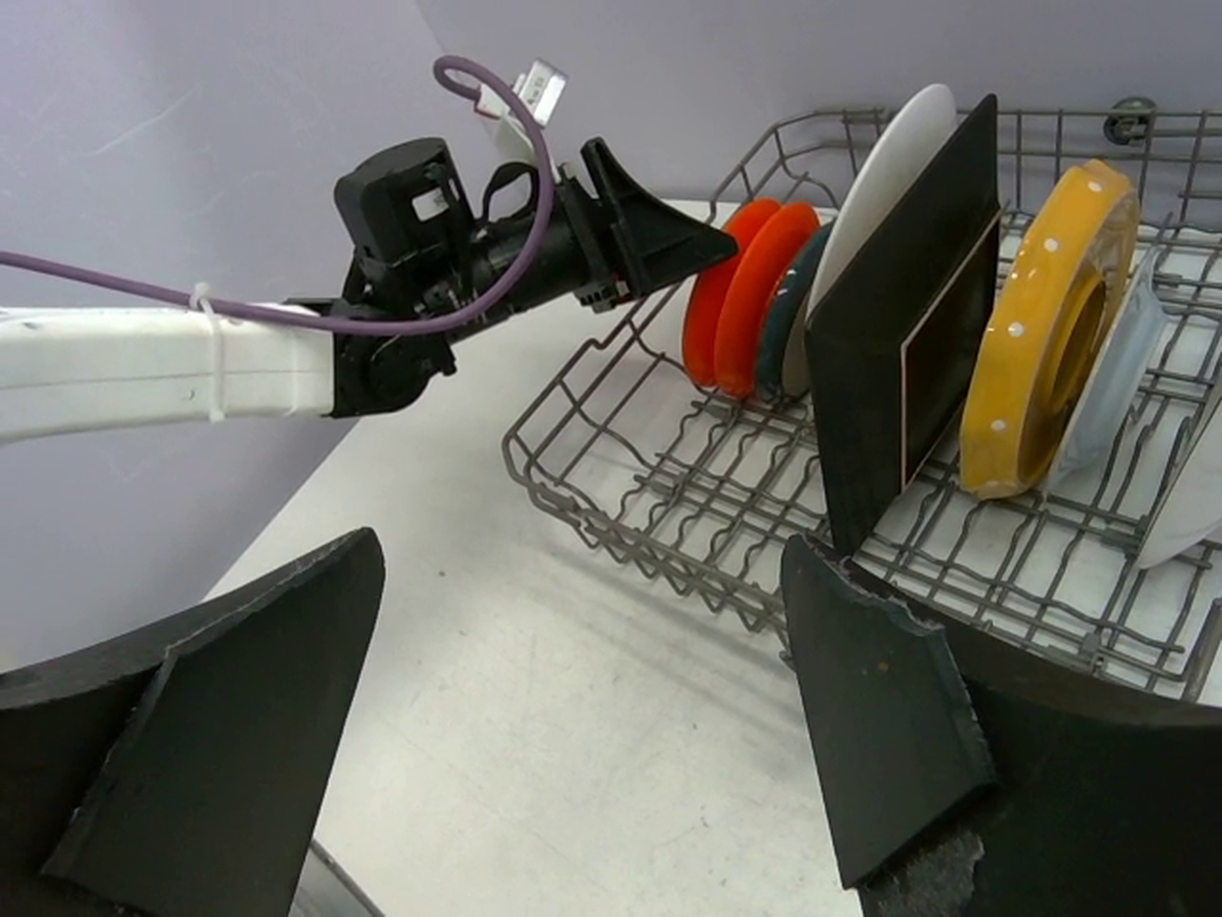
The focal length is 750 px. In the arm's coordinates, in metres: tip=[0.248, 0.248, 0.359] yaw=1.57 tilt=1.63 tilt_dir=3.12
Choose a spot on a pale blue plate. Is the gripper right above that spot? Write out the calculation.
Pale blue plate: at (1131, 362)
Going straight down, the gripper lands: below the picture
Offset right in the picture ≈ 0.202 m
Offset up in the picture ≈ 0.208 m
Picture right, in the arm's axes = (cos(yaw), sin(yaw)) = (cos(1.57), sin(1.57)) = (0.001, 1.000)
Picture up, in the arm's axes = (-sin(yaw), cos(yaw)) = (-1.000, 0.001)
Move = offset right × picture right + offset up × picture up = 0.202 × (0.001, 1.000) + 0.208 × (-1.000, 0.001) = (-0.208, 0.202) m
New position = tip + move = (0.248, 0.248) + (-0.208, 0.202) = (0.040, 0.450) m
Length of the move = √((-0.208)² + 0.202²) = 0.290 m
Lined up (within 0.02 m)? 0.290 ≥ 0.02, so no
